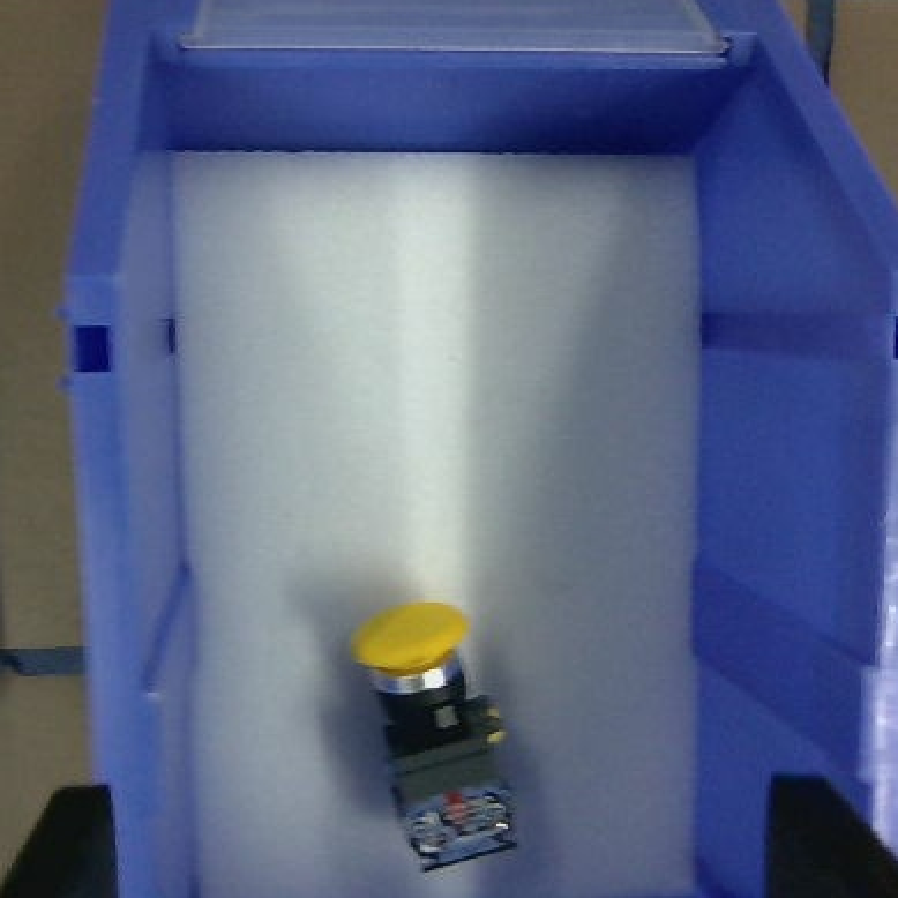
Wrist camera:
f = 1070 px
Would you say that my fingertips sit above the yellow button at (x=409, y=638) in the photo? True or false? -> False.
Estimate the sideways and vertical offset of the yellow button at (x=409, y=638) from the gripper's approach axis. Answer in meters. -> Move the gripper 0.005 m to the right and 0.030 m down.
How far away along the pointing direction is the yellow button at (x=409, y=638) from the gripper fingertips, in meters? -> About 0.175 m, forward only.
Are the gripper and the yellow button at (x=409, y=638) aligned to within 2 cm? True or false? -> False.
